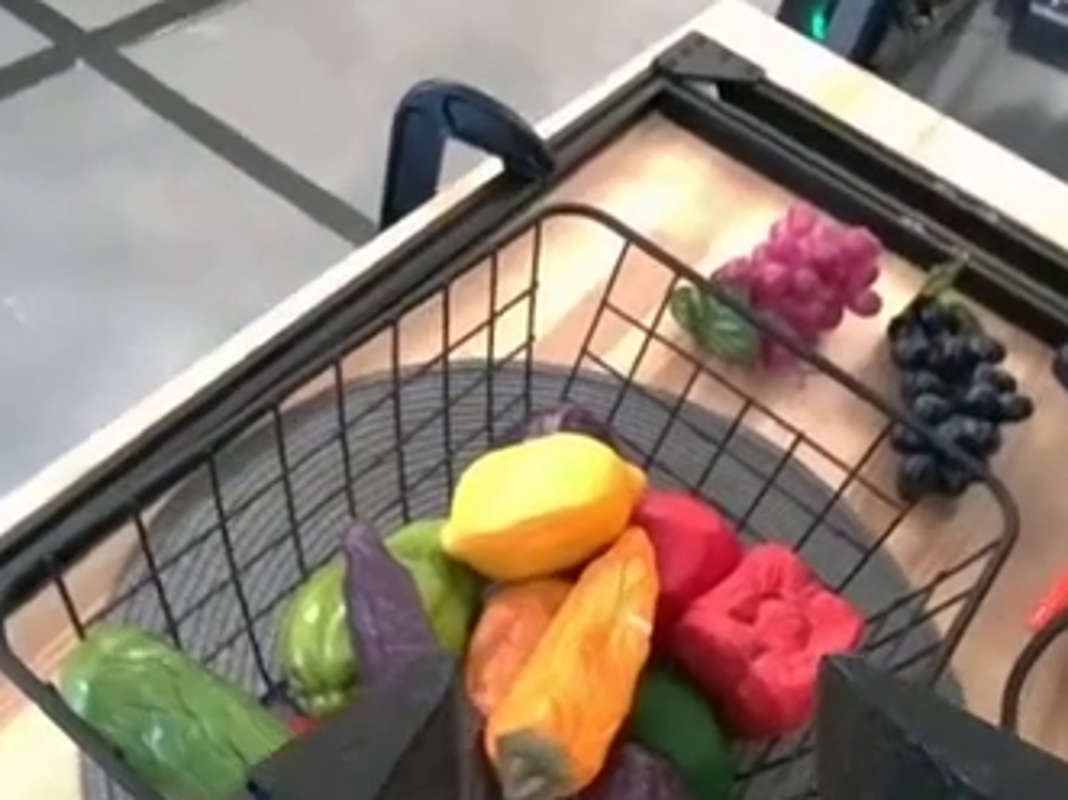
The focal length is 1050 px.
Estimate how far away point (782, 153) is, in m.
0.666
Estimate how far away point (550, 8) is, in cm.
242.6
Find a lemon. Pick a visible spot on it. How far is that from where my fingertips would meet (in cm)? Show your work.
Where the fingertips would meet: at (658, 706), depth: about 11.0 cm
Lemon: at (540, 504), depth: about 38.3 cm
Ahead = object depth - fingertip depth = 38.3 - 11.0 = 27.3 cm
Right of the fingertips: about -1.8 cm
Down from the fingertips: about -2.6 cm
Distance = sqrt(ahead^2 + right^2 + down^2) = sqrt(27.3^2 + (-1.8)^2 + (-2.6)^2) = 27.5 cm
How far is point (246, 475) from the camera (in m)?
0.458
